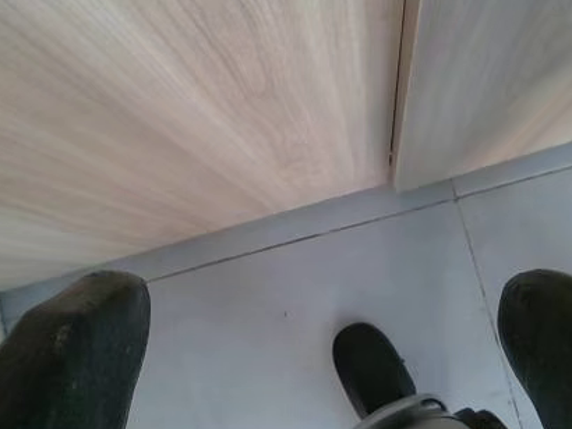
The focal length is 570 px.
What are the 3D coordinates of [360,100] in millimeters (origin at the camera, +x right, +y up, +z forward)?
(44, 68, 344)

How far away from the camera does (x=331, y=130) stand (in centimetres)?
38.2

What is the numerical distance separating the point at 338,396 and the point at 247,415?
0.110 m

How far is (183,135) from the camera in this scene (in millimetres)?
324

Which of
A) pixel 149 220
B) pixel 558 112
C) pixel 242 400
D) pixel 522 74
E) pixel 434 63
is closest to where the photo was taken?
pixel 434 63

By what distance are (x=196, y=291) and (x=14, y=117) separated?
0.441m

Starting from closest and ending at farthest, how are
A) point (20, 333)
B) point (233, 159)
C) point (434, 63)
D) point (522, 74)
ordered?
point (20, 333) → point (434, 63) → point (522, 74) → point (233, 159)

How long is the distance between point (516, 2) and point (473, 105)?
133 mm

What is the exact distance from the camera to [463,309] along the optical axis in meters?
0.627

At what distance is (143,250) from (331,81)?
0.414 meters

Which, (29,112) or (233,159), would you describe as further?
(233,159)

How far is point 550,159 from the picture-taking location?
635mm

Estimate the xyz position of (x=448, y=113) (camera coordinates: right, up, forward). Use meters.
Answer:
(0.105, 0.065, 0.372)

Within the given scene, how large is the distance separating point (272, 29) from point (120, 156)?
0.138 m

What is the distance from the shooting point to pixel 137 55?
8.96 inches

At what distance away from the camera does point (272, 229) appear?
0.666 m

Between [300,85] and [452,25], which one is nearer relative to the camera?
[452,25]

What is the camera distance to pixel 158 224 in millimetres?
545

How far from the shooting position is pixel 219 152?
14.48 inches

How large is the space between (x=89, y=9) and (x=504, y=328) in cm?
16.6

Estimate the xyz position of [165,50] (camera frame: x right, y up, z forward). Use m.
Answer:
(-0.049, 0.065, 0.229)

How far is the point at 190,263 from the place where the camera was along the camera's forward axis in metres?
0.674

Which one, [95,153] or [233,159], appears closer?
[95,153]
